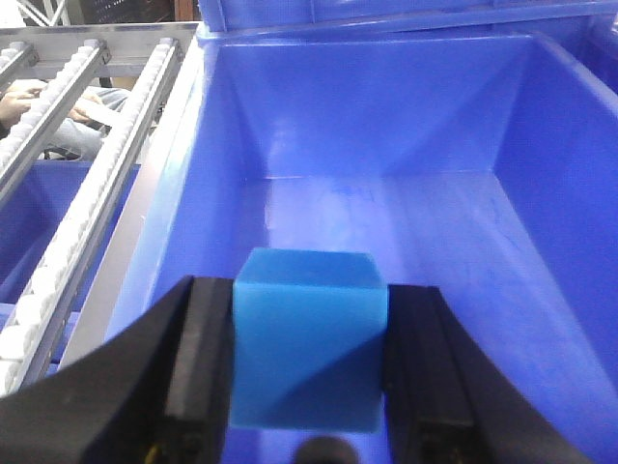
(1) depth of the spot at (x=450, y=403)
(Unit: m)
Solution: 0.074 m
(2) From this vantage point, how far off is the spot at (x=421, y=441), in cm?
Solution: 7.2 cm
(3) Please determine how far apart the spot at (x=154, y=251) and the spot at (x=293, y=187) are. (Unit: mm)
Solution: 314 mm
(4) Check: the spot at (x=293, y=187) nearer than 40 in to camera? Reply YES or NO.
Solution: YES
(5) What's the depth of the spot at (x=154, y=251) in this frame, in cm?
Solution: 27.0 cm
